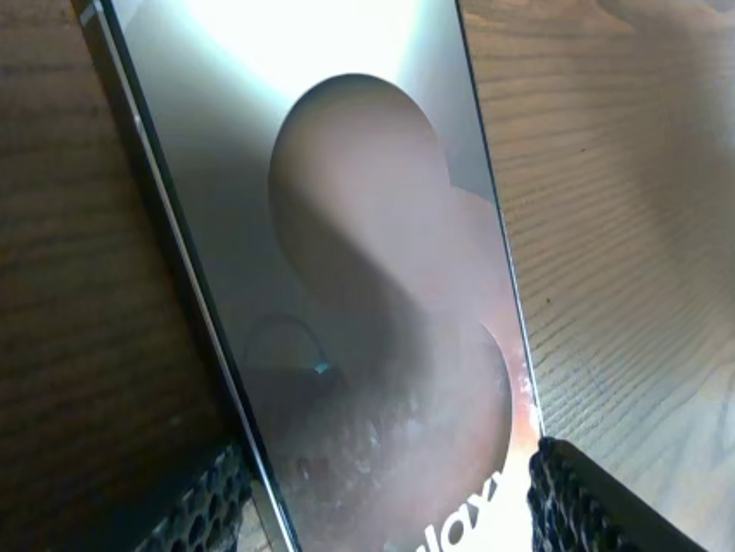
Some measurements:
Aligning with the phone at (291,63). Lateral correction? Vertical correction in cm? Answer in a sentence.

Go 1.6 cm left and 6.2 cm up.

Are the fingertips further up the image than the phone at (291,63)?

No.

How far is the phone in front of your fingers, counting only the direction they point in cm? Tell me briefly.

About 3.4 cm along the axis.

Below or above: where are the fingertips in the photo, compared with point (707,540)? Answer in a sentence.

In the photo, the fingertips are above point (707,540).

